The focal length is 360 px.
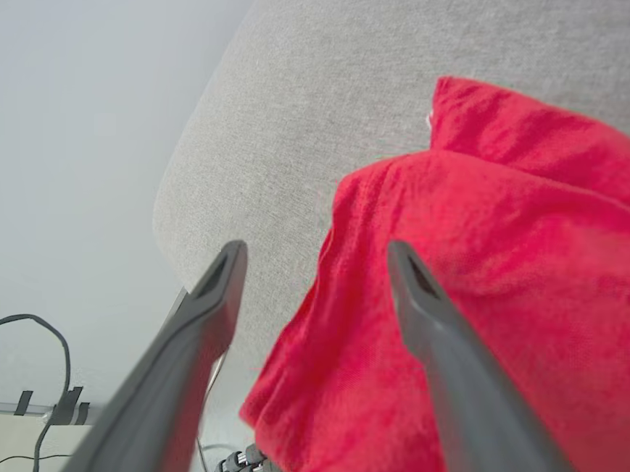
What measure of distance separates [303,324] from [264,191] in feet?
0.43

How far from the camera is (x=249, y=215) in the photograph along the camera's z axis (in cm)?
26.5

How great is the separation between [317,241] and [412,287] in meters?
0.13

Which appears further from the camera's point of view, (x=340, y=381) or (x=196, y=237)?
(x=196, y=237)

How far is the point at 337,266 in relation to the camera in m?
0.15

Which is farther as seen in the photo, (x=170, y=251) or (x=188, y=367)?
(x=170, y=251)

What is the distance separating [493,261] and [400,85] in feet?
0.41

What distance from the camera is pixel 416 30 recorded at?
209 mm

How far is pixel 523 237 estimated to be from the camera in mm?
116

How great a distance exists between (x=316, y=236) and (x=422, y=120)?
8.5cm

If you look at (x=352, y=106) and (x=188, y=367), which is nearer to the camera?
(x=188, y=367)

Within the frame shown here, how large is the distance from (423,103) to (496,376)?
0.511 ft

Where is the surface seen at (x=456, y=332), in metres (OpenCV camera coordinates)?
(0.029, 0.020, 0.072)

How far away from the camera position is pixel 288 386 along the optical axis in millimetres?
152

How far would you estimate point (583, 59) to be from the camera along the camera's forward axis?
136mm

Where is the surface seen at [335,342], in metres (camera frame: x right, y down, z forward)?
(0.009, 0.046, 0.154)

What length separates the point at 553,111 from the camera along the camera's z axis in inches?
4.75

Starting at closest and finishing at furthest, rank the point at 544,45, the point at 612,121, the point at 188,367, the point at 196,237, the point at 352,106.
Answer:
the point at 188,367, the point at 612,121, the point at 544,45, the point at 352,106, the point at 196,237

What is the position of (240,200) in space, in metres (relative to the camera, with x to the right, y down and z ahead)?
(-0.060, -0.029, 0.282)

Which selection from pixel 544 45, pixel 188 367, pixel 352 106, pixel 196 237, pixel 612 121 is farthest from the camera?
pixel 196 237

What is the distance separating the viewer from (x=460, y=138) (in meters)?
0.14

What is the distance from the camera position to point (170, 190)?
39.7cm

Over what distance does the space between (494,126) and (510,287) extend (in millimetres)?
60
